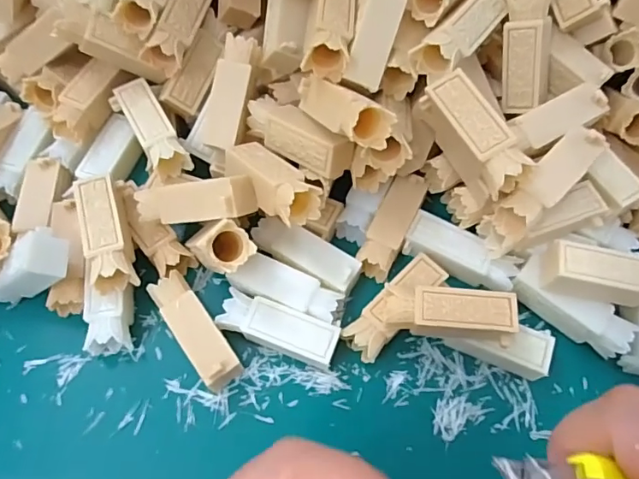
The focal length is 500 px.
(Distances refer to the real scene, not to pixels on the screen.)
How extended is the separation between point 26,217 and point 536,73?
28.8cm

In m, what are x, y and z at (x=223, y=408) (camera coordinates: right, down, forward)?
(-0.048, 0.085, 0.251)

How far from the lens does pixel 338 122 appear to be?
0.765ft

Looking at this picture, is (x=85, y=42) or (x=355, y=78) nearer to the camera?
(x=355, y=78)

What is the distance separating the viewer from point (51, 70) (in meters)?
0.295

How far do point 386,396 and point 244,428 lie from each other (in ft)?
0.239

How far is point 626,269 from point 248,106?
20.8 cm

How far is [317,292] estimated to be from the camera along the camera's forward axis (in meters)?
0.258

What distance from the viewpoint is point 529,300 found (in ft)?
0.861

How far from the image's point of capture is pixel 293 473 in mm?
112

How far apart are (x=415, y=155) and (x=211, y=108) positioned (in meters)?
0.115

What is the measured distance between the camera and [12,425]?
9.72 inches

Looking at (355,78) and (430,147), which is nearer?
(355,78)

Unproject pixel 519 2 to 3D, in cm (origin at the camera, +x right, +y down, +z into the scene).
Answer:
(10.2, -12.1, 25.4)

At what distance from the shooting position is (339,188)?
28.1 centimetres

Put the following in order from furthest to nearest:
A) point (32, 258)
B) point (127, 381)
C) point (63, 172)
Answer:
point (63, 172) > point (127, 381) > point (32, 258)

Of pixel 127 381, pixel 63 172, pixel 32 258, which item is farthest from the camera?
pixel 63 172

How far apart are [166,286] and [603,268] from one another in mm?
216

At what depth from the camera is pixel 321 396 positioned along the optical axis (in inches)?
10.00

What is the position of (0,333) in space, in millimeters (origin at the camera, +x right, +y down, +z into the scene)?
(-170, 50, 268)

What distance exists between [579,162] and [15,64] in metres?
0.314

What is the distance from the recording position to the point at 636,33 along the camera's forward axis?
275 millimetres

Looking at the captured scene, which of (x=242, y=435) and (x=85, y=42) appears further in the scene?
(x=85, y=42)
